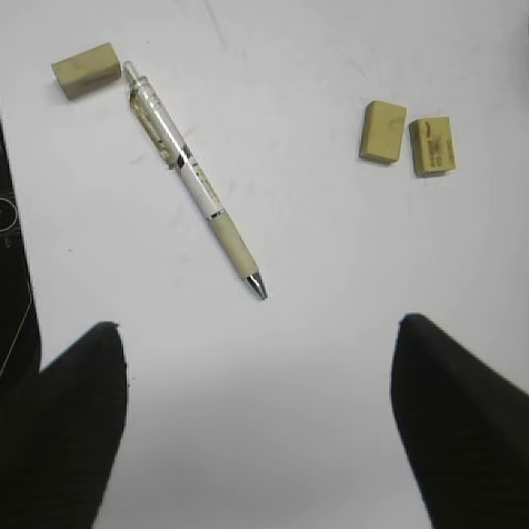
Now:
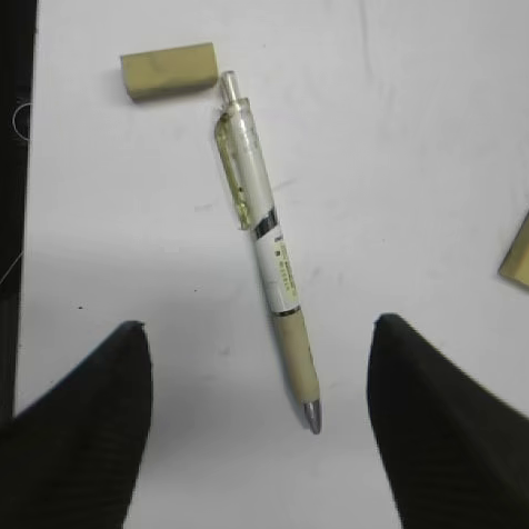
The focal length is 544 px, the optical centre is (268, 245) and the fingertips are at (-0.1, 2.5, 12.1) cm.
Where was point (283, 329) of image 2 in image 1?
[217, 227]
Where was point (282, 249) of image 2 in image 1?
[200, 171]
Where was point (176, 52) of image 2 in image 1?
[87, 54]
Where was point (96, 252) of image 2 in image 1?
[70, 207]
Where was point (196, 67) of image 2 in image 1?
[103, 60]
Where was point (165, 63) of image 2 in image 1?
[82, 62]
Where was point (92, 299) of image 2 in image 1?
[77, 241]
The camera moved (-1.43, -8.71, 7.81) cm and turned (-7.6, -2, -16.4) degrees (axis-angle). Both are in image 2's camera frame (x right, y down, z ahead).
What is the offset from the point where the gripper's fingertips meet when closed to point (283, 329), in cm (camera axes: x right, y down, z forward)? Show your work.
Match in image 1: (217, 227)
Lens distortion: small
Corrected for the turn = (217, 227) rotated by (7.6, 2, 16.4) degrees = (253, 144)
Disparity in y = 144 - 329 = -185 px
Pixels from centre = 144 - 245 = -101 px
Depth = (focal length * move down - pixels from centre * move ahead) / disparity = (544 * (-8.71) - (-101) * 7.81) / (-185) = (-4738.24 - (-788.81)) / (-185) = -3949.43 / (-185) = 21.3 cm
Right of the camera = (x - centre x) * depth / focal length = (283 - 268) * 21.3 / 544 = 0.6 cm
Down from the camera = (y - centre y) * depth / focal length = (329 - 245) * 21.3 / 544 = 3.3 cm
Offset = (right, down, depth) - fingertips = (0.6, 3.3, 21.3) - (-0.1, 2.5, 12.1) = (0.7, 0.8, 9.2) cm
Between the fingers? no
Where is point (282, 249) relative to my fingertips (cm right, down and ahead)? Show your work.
Match in image 1: (200, 171)
Lens distortion: small
Corrected for the turn = (200, 171) rotated by (7.6, 2, 16.4) degrees = (252, 83)
Disparity in y = 83 - 249 = -166 px
Pixels from centre = 83 - 245 = -162 px
Depth = (focal length * move down - pixels from centre * move ahead) / disparity = (544 * (-8.71) - (-162) * 7.81) / (-166) = (-4738.24 - (-1265.22)) / (-166) = -3473.02 / (-166) = 20.9 cm
Right of the camera = (x - centre x) * depth / focal length = (282 - 268) * 20.9 / 544 = 0.5 cm
Down from the camera = (y - centre y) * depth / focal length = (249 - 245) * 20.9 / 544 = 0.2 cm
Offset = (right, down, depth) - fingertips = (0.5, 0.2, 20.9) - (-0.1, 2.5, 12.1) = (0.6, -2.3, 8.8) cm
Between the fingers? no
